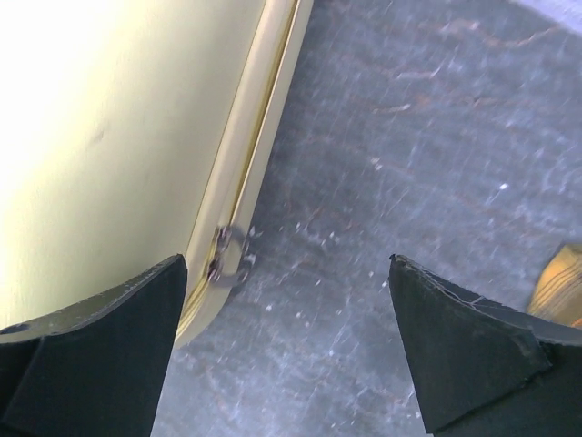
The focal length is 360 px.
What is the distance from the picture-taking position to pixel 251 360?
0.995 feet

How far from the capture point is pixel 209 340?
312mm

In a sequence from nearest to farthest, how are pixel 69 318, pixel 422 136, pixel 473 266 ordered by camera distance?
pixel 69 318, pixel 473 266, pixel 422 136

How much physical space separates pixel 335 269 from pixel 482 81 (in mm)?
221

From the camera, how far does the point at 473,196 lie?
1.001ft

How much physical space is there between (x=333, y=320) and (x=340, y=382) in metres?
0.049

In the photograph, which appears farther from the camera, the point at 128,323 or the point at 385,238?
the point at 385,238

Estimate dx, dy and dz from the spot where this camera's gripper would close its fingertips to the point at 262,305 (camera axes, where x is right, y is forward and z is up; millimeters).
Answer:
(-23, 162, -58)

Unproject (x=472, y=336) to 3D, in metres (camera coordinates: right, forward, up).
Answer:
(0.042, 0.081, -0.027)

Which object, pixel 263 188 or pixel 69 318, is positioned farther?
pixel 263 188

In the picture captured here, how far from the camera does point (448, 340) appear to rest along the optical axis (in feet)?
0.307

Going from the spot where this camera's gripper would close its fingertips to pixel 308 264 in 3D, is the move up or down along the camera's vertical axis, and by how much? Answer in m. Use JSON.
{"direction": "down", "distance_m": 0.023}

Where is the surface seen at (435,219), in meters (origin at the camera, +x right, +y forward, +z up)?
(0.125, 0.306, 0.000)

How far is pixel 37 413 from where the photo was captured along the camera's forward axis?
64 mm

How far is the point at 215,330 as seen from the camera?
0.313 metres

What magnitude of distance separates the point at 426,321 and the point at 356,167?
0.232 m

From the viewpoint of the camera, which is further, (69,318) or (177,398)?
(177,398)

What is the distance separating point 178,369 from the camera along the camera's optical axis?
31.1cm

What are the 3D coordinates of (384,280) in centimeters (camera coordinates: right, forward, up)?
(7.9, 30.1, -5.2)

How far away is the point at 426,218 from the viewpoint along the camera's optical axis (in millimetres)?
307

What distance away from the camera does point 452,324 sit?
9.2 centimetres

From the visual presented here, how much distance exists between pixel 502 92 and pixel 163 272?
337 millimetres

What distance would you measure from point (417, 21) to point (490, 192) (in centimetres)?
18.4

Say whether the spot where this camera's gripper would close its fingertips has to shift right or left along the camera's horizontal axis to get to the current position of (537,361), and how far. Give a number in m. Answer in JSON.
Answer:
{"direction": "right", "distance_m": 0.044}

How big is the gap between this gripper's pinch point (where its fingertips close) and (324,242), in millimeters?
169

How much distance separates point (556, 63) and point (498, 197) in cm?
13.9

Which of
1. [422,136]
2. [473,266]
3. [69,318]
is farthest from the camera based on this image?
[422,136]
